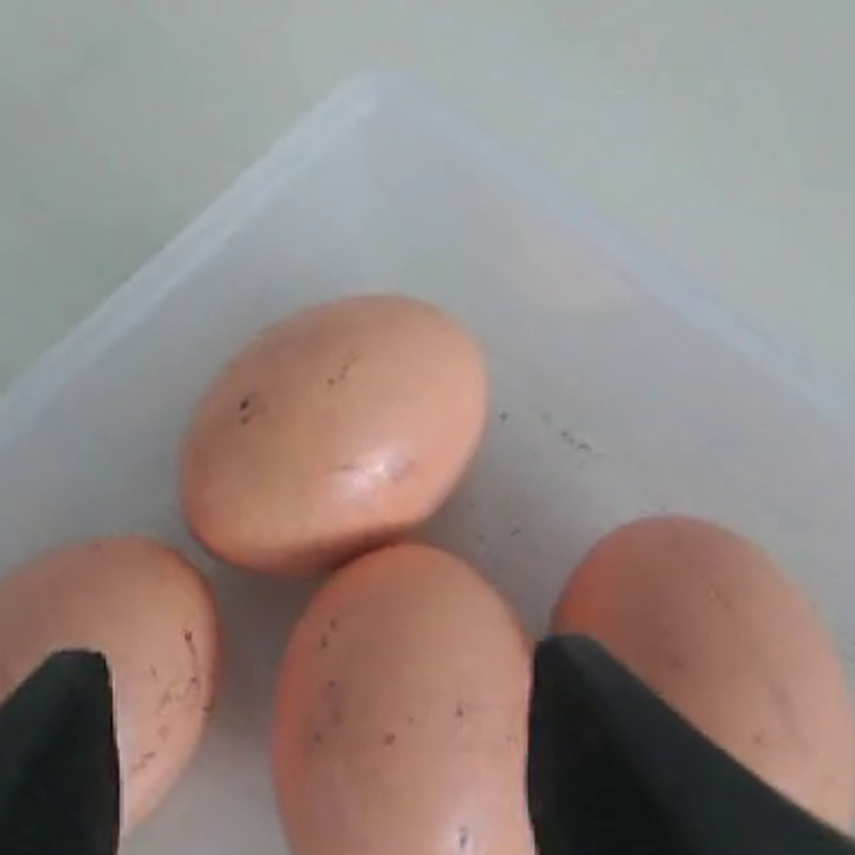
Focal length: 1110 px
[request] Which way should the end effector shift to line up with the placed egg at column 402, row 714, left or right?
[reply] Right
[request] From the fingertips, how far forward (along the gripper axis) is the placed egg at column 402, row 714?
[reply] 2.8cm
